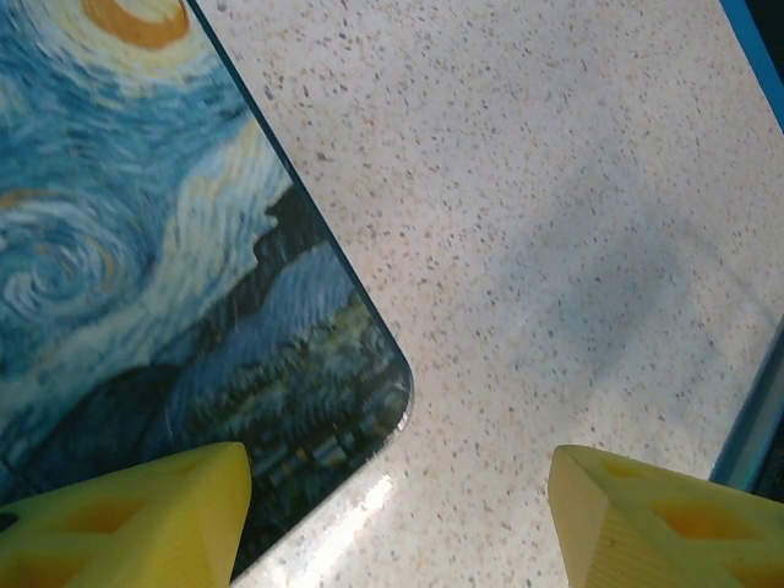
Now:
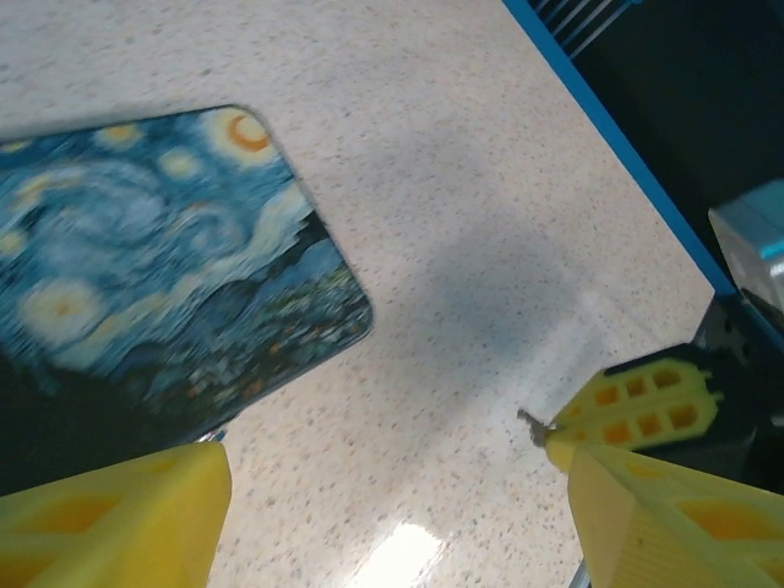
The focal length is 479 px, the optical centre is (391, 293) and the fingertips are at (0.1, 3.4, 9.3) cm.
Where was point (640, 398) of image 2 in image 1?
out of view
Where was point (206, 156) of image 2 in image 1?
[27, 64]
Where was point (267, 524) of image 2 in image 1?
out of view
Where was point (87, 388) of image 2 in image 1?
out of view
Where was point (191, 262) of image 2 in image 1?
[5, 350]
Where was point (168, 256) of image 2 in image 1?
out of view
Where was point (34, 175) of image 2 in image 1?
out of view
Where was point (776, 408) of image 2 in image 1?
out of view
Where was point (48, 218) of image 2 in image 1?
out of view
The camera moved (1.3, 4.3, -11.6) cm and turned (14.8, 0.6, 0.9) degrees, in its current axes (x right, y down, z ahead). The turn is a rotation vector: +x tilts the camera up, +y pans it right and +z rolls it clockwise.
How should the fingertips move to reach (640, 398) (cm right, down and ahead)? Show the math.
In image 1: out of view, so can't triangulate
Depth ≈ 18.7 cm
Right of the camera = (x - centre x) * depth / focal length = (640 - 391) * 18.7 / 479 = 9.7 cm
Down from the camera = (y - centre y) * depth / focal length = (398 - 293) * 18.7 / 479 = 4.1 cm
From the fingertips = (right, down, depth) - fingertips = (9.7, 4.1, 18.7) - (0.1, 3.4, 9.3) = (9.6, 0.7, 9.4) cm
Between the fingers? no
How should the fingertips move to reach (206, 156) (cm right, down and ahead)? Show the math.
In image 1: (27, 64)
Lens distortion: small
Corrected for the turn = (27, 64) rotated by (-14.8, -0.6, -0.9) degrees = (47, 206)
Parallax in x = 47 - 206 = -159 px
Pixels from centre = 47 - 391 = -344 px
Depth = (focal length * move right - pixels from centre * move ahead) / parallax = (479 * 1.3 - (-344) * (-11.6)) / (-159) = (622.7 - 3990.4) / (-159) = -3367.7 / (-159) = 21.2 cm
Right of the camera = (x - centre x) * depth / focal length = (206 - 391) * 21.2 / 479 = -8.2 cm
Down from the camera = (y - centre y) * depth / focal length = (156 - 293) * 21.2 / 479 = -6.1 cm
From the fingertips = (right, down, depth) - fingertips = (-8.2, -6.1, 21.2) - (0.1, 3.4, 9.3) = (-8.3, -9.5, 11.9) cm
Between the fingers? no
